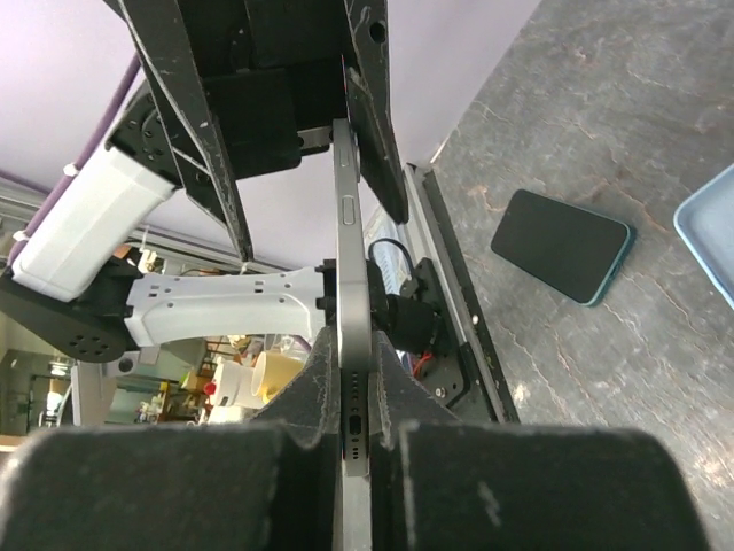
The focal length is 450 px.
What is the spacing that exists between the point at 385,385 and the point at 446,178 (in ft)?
1.82

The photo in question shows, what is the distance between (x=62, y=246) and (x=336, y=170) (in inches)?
12.21

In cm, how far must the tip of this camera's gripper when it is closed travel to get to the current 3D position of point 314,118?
13.6

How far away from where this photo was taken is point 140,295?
0.44m

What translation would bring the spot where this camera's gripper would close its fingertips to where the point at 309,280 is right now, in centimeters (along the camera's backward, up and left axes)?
(-32.0, 1.7, 5.6)

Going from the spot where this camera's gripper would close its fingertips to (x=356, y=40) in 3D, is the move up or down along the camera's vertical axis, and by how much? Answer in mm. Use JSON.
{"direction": "up", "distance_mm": 117}

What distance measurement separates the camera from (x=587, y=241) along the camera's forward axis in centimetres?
36.4

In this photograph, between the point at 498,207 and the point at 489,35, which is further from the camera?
the point at 489,35

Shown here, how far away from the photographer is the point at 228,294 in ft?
1.46

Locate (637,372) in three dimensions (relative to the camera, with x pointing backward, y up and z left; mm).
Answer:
(-308, -66, -189)

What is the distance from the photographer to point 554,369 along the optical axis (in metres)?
0.37

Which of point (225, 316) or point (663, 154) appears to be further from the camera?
point (225, 316)

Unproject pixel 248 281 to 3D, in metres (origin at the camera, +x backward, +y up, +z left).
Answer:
(-0.461, -0.005, 0.120)

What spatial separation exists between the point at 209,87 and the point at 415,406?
0.592 ft

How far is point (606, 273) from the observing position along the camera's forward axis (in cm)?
34.2

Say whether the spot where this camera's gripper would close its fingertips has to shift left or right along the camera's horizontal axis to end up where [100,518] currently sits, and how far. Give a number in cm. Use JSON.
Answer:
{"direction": "left", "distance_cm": 1.6}

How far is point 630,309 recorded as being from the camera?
32.5 cm

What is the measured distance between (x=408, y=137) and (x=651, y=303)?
0.48m

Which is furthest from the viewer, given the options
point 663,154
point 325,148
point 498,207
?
point 498,207

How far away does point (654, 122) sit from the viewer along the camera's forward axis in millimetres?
347

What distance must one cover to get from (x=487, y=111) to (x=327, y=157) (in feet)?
0.86

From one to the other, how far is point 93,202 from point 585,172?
40.7 cm

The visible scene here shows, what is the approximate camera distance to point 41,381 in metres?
3.05

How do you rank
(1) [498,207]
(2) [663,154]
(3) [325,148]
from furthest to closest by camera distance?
(1) [498,207] → (2) [663,154] → (3) [325,148]

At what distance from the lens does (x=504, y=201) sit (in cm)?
49.0

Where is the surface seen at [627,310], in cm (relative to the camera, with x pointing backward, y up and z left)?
(-32.6, -2.5, -19.3)
